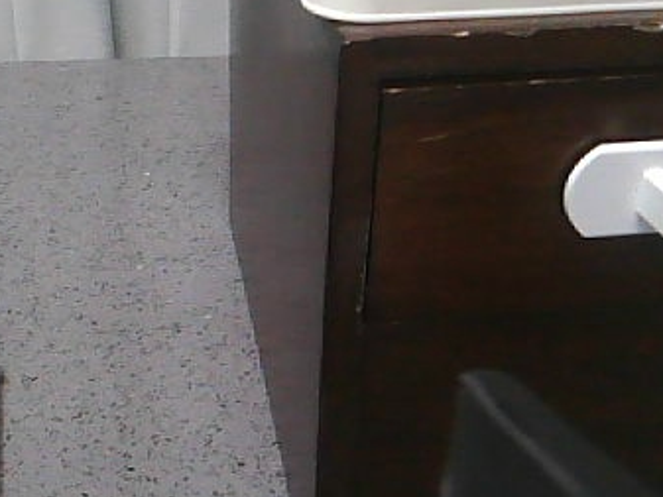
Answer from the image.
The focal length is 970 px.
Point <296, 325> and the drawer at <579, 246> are 10.2 centimetres apart.
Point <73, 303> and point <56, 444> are 10.0 centimetres apart.
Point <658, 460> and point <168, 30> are 53.8 centimetres apart.
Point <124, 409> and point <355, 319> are 17.4 centimetres apart.
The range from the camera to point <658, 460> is 35.4 centimetres.
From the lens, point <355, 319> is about 29.6 centimetres away.
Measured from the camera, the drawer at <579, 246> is 29.9 centimetres away.
